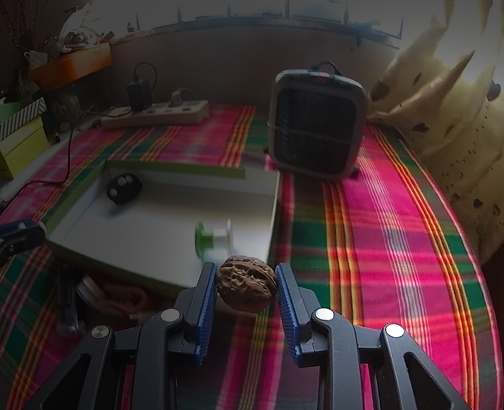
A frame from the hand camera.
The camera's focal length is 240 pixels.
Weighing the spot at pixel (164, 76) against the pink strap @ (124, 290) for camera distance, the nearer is the pink strap @ (124, 290).
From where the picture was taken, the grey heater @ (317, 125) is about 9.8 inches away.
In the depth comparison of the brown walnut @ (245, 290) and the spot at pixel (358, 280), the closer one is the brown walnut @ (245, 290).
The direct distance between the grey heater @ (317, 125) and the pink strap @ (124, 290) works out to 9.9 inches.
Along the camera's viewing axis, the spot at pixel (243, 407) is 4.6 inches out.
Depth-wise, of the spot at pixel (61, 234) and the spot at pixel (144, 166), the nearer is the spot at pixel (61, 234).
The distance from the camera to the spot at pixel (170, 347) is 2.5 inches.
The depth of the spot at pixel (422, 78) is 14.2 inches.
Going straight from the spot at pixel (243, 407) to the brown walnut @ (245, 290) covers 4.0 inches.
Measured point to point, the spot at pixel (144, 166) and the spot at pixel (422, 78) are 22.1 inches apart.
